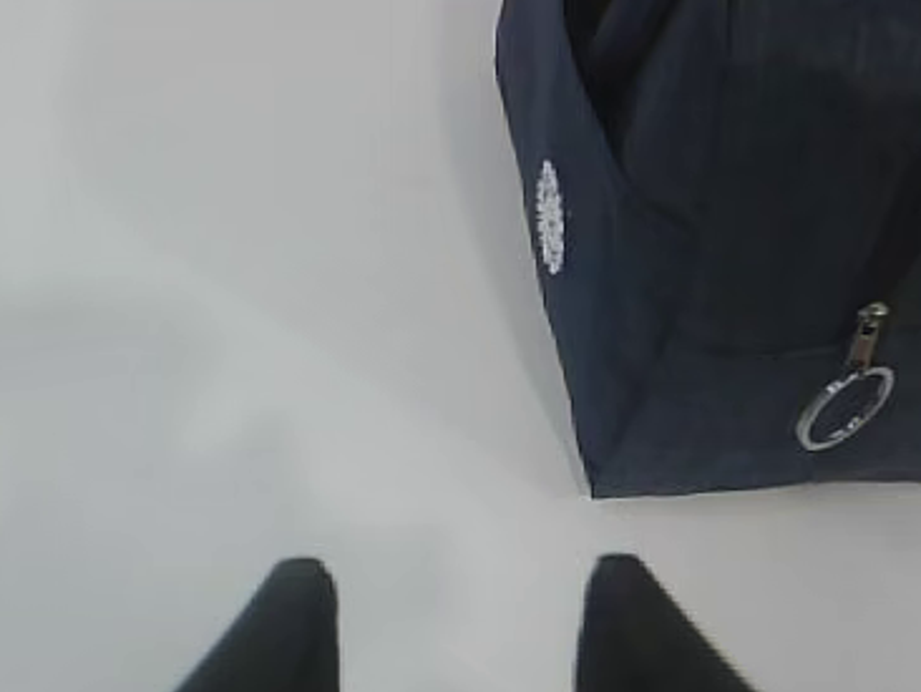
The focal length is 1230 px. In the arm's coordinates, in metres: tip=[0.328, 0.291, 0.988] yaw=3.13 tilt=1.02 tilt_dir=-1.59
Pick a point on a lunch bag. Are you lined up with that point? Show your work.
Lunch bag: at (814, 84)
Going straight down, the gripper lands: below the image
Error right in the image: about 0.078 m
Error up in the image: about 0.155 m
Image right, in the arm's axes = (cos(yaw), sin(yaw)) = (cos(3.13), sin(3.13)) = (-1.000, 0.012)
Image up, in the arm's axes = (-sin(yaw), cos(yaw)) = (-0.012, -1.000)
Move = error right * image right + error up * image up = 0.078 * (-1.000, 0.012) + 0.155 * (-0.012, -1.000) = (-0.080, -0.154) m
Goal = tip + move = (0.328, 0.291) + (-0.080, -0.154) = (0.248, 0.137) m
Distance to move = sqrt((-0.080)^2 + (-0.154)^2) = 0.174 m
Lined up (within 0.02 m)? 0.174 >= 0.02, so no
